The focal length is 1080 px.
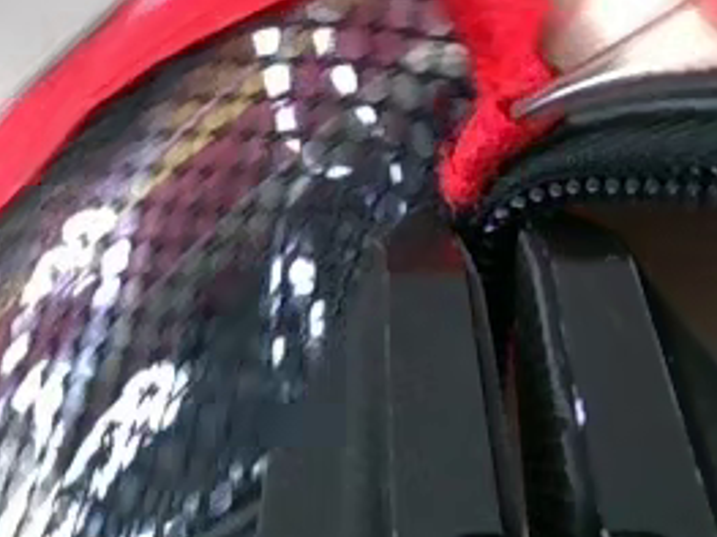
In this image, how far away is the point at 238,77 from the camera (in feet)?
0.415

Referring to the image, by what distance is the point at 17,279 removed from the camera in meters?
0.143

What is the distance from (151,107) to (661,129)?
2.96 inches

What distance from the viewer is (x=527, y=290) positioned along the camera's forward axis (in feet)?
0.259

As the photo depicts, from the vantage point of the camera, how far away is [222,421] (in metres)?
0.113

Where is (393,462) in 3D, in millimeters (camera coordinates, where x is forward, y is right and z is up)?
(67, 2, -12)

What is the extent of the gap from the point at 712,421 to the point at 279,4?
0.079m

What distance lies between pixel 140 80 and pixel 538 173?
7.2 cm

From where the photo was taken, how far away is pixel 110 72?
0.150 metres

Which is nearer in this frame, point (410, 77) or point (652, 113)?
point (652, 113)

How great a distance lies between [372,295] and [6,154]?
4.26 inches

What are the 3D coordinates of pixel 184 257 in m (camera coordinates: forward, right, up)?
(0.124, -0.020, 0.001)

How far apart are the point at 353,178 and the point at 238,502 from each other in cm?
3.4

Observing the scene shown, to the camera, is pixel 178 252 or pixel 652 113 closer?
pixel 652 113

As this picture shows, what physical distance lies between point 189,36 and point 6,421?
53 millimetres

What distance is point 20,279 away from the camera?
142 mm

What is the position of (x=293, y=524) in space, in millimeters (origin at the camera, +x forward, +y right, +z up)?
(65, -4, -15)

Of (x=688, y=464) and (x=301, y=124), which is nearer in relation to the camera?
(x=688, y=464)

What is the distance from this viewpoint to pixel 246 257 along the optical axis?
118 millimetres

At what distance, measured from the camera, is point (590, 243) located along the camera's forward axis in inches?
3.14

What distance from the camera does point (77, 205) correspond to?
0.460 feet
